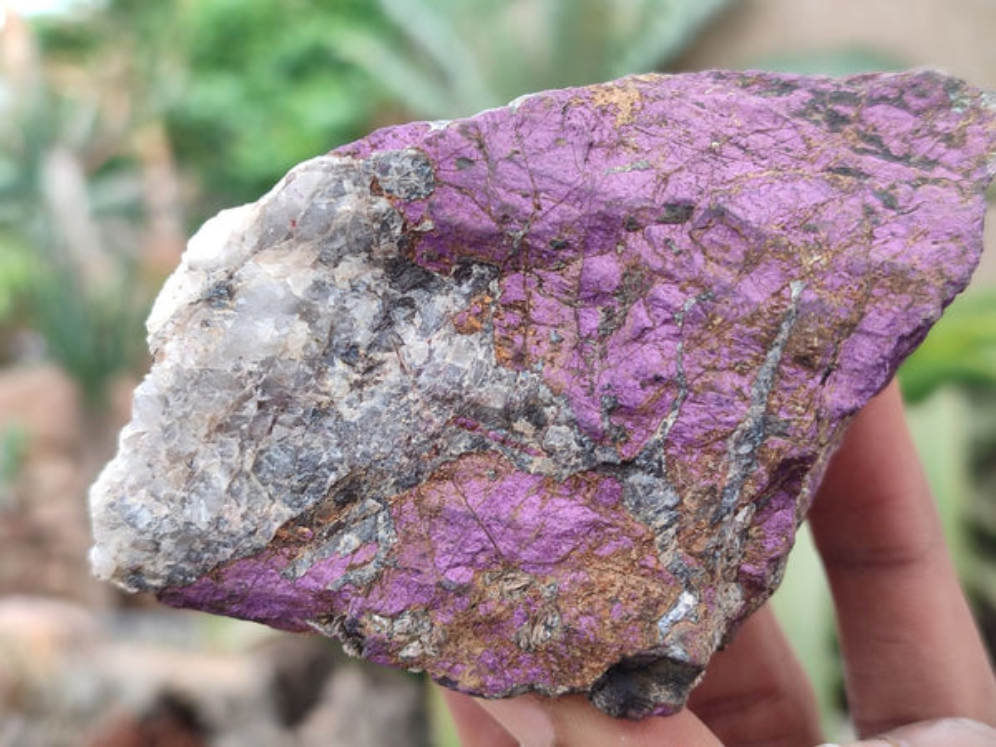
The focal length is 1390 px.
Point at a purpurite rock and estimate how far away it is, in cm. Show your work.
Location: (543, 371)
Edges: (98, 570), (988, 178)
Size in the image = √((988 − 98)² + (570 − 178)²) = 973 px
Actual size ≈ 11.3 cm
Depth = focal length × actual size / size in the image = 1390 × 11.3 / 973 = 16.1 cm
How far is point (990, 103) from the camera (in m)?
0.166
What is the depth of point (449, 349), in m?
0.162
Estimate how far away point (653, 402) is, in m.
0.161
